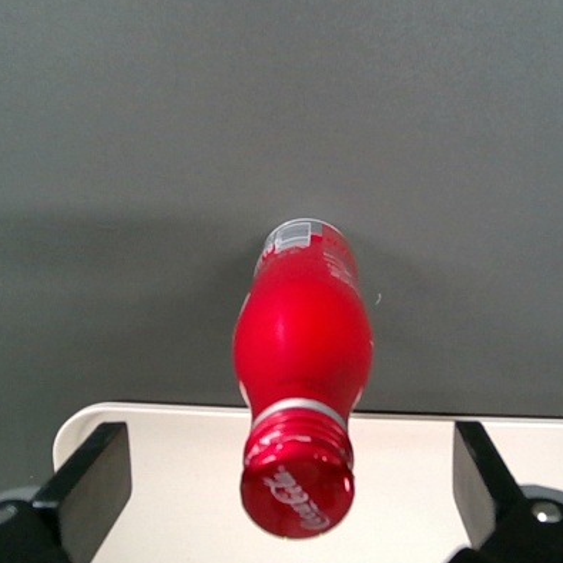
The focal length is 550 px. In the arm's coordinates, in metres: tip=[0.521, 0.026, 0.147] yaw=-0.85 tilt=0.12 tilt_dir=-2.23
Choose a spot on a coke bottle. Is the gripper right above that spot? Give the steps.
Coke bottle: at (302, 334)
Spot straight below the gripper: (285, 431)
Error right in the image ≈ 0.004 m
Error up in the image ≈ 0.020 m
Image right, in the arm's axes = (cos(yaw), sin(yaw)) = (cos(-0.85), sin(-0.85)) = (0.660, -0.751)
Image up, in the arm's axes = (-sin(yaw), cos(yaw)) = (0.751, 0.660)
Move = error right × image right + error up × image up = 0.004 × (0.660, -0.751) + 0.020 × (0.751, 0.660) = (0.018, 0.010) m
New position = tip + move = (0.521, 0.026) + (0.018, 0.010) = (0.539, 0.036) m
Length of the move = √(0.018² + 0.010²) = 0.021 m
Lined up (within 0.02 m)? 0.021 ≥ 0.02, so no
